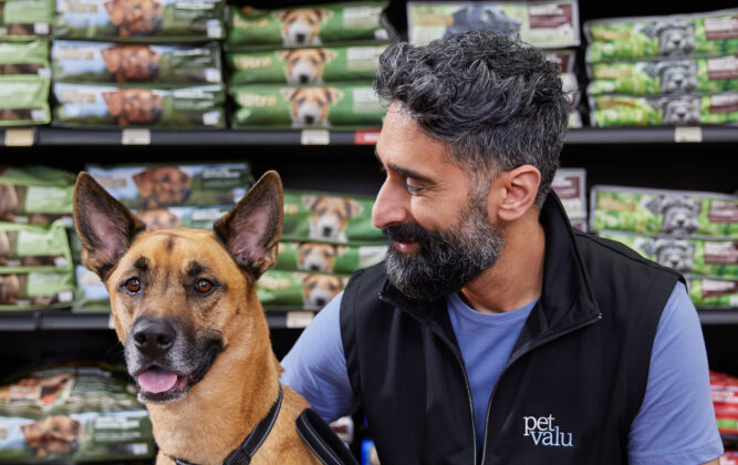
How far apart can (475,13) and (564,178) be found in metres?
0.67

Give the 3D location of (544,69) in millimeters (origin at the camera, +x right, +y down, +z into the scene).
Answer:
(350, -326, 1505)

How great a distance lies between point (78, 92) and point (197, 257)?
125 centimetres

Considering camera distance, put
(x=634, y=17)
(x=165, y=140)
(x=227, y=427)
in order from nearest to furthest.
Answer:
(x=227, y=427), (x=165, y=140), (x=634, y=17)

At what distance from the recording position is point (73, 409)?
2395 mm

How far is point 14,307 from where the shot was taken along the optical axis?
247 centimetres

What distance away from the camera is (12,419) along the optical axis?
234 cm

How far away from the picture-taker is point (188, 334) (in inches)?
55.4

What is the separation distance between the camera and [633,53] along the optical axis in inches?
107

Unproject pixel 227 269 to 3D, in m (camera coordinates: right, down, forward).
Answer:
(-0.30, 0.08, 1.56)

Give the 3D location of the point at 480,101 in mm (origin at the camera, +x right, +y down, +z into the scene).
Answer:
(211, -249, 1424)

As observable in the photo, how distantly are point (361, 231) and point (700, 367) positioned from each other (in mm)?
1421

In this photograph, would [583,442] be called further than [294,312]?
No

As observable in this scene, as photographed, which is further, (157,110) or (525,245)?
(157,110)

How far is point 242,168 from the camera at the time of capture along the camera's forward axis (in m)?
2.65

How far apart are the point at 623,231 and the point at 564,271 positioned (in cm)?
135

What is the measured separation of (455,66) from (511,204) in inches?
11.6

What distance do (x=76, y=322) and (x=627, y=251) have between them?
5.85 ft

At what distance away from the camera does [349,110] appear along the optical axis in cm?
259

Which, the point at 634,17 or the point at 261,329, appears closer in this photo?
the point at 261,329

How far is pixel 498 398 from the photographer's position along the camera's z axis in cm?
145

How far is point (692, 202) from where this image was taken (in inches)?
107

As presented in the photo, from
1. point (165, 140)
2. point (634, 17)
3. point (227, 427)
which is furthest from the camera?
point (634, 17)
